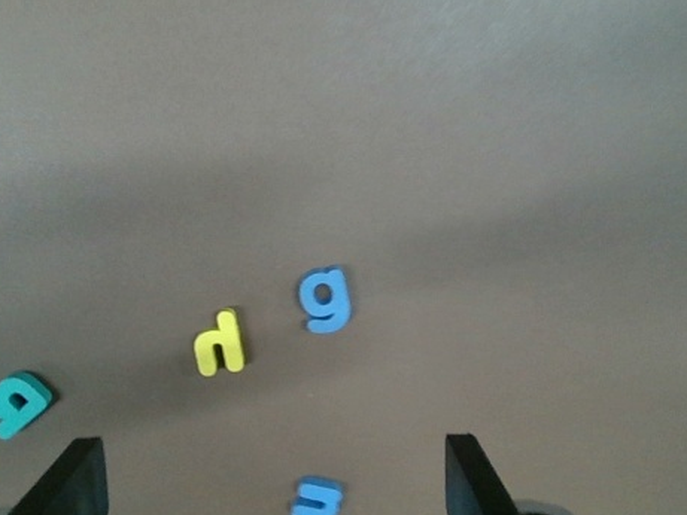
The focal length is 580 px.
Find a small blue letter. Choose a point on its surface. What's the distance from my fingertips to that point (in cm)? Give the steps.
Where the fingertips would meet: at (276, 444), depth: about 16.4 cm
Small blue letter: at (330, 310), depth: about 29.6 cm
Forward = object depth - fingertip depth = 29.6 - 16.4 = 13.2 cm
Right of the fingertips: about 1.9 cm
Down from the fingertips: about -2.1 cm
Distance = sqrt(forward^2 + right^2 + down^2) = sqrt(13.2^2 + 1.9^2 + (-2.1)^2) = 13.5 cm
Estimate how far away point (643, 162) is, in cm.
29.4
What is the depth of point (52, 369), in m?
0.303
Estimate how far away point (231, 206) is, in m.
0.289
